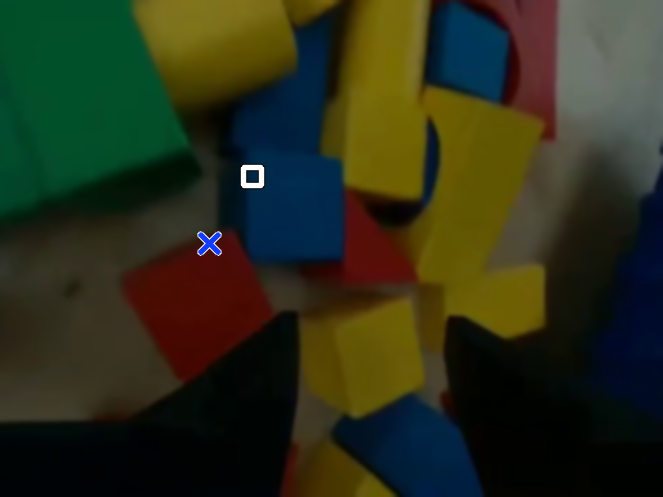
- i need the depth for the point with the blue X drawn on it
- It's 4.5 in away.
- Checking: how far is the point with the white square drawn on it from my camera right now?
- The camera is 4.7 in from the point with the white square drawn on it.
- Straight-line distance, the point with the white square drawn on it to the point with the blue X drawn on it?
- My estimate is 0.8 in.
